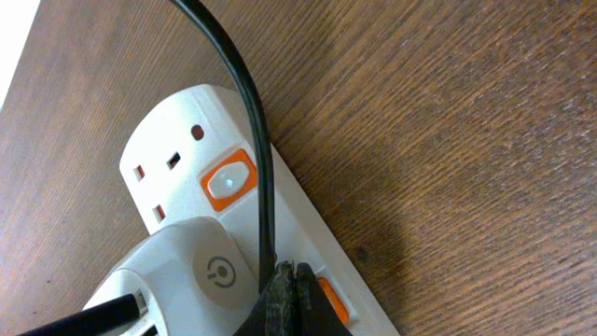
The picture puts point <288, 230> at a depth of 4.1 inches.
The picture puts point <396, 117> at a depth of 4.2 inches.
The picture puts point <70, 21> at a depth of 8.7 inches.
